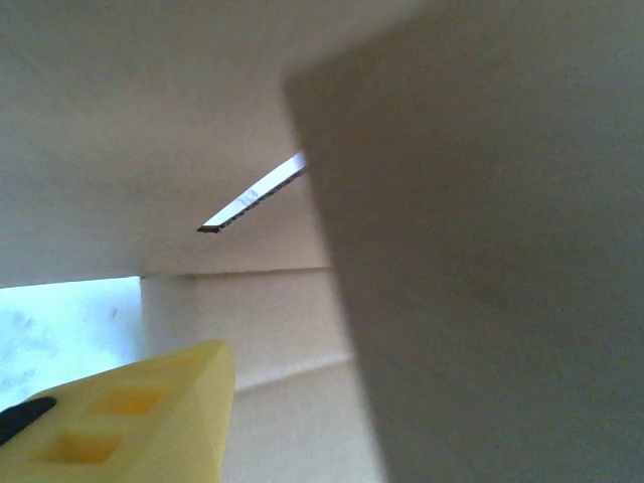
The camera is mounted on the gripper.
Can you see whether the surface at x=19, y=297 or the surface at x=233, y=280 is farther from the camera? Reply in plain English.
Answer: The surface at x=233, y=280, by depth.
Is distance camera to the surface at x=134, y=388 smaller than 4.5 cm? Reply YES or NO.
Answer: NO
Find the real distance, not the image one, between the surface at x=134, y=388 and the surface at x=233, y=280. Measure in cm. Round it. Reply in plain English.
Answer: Somewhere around 9 cm.
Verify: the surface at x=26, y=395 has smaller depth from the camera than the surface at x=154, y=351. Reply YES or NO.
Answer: YES
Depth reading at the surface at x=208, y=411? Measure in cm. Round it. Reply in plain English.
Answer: I'd say 8 cm.
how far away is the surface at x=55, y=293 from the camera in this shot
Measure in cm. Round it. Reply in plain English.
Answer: Estimated at 13 cm.
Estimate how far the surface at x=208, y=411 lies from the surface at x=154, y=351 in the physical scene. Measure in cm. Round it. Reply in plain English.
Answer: It comes to 7 cm.
